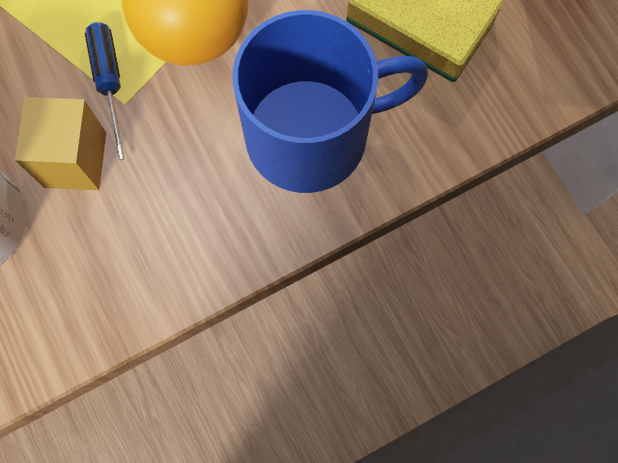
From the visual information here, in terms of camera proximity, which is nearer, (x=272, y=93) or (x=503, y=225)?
(x=272, y=93)

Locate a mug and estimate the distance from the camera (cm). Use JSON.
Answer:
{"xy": [312, 97], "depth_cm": 51.5}

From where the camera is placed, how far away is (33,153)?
453 mm

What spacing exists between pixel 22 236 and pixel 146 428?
2.047 ft

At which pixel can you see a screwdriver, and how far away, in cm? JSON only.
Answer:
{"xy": [104, 68], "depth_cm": 50.6}

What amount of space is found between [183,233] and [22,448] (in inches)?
27.46

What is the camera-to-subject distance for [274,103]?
1.687ft

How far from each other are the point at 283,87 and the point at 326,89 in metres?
0.030

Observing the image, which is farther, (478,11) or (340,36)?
(478,11)

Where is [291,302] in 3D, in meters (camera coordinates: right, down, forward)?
(-0.026, 0.103, 1.096)

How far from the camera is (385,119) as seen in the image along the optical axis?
1.692ft

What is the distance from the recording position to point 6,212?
459 mm

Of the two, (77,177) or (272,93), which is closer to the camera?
(77,177)

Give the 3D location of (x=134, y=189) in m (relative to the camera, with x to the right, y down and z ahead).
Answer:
(-0.115, -0.028, 0.503)

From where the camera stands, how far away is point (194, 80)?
1.716ft

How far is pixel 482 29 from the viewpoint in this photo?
1.649 ft

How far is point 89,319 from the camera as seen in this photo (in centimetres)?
48.0

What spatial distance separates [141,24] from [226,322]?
67.0 centimetres

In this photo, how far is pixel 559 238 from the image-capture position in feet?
3.679
